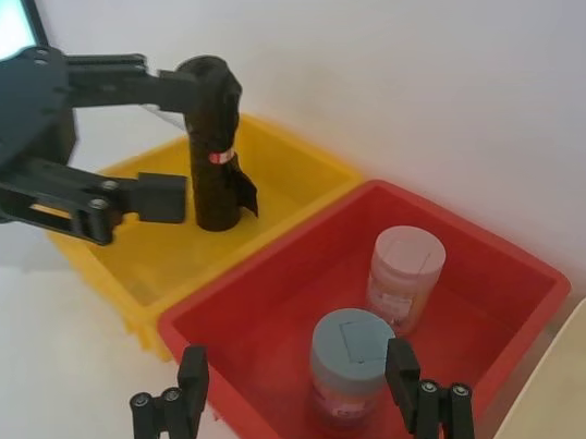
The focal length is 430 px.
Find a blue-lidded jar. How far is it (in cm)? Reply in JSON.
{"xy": [352, 364], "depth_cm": 23.8}
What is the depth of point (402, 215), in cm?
37.7
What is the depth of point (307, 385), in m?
0.318
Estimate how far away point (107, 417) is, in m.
0.304
